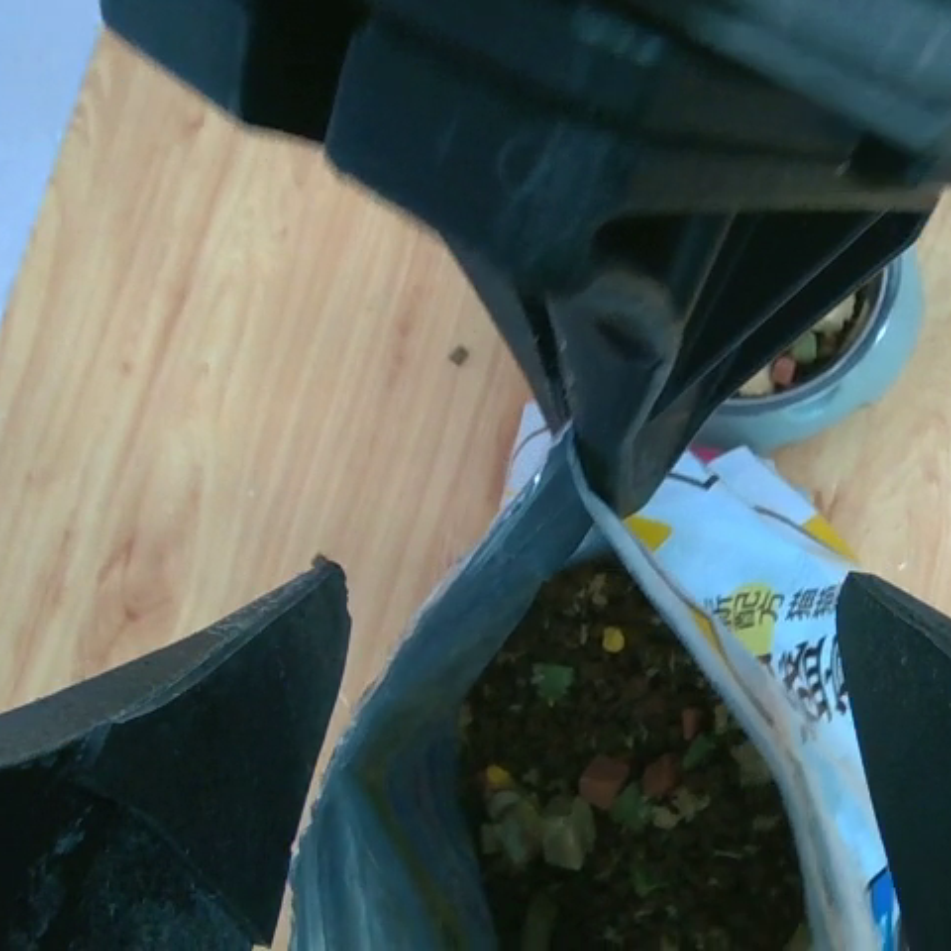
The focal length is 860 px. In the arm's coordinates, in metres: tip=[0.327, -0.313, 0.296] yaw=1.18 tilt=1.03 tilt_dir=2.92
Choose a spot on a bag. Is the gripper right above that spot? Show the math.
Bag: at (734, 553)
Where the gripper would land: (738, 588)
Gap right in the image ≈ 0.019 m
Gap up in the image ≈ 0.008 m
Image right, in the arm's axes = (cos(yaw), sin(yaw)) = (cos(1.18), sin(1.18)) = (0.381, 0.925)
Image up, in the arm's axes = (-sin(yaw), cos(yaw)) = (-0.925, 0.381)
Move = gap right · image right + gap up · image up = 0.019 · (0.381, 0.925) + 0.008 · (-0.925, 0.381) = (0.000, 0.021) m
Goal = tip + move = (0.327, -0.313) + (0.000, 0.021) = (0.327, -0.292) m
Distance to move = √(0.000² + 0.021²) = 0.021 m
Lined up (within 0.02 m)? 0.021 ≥ 0.02, so no
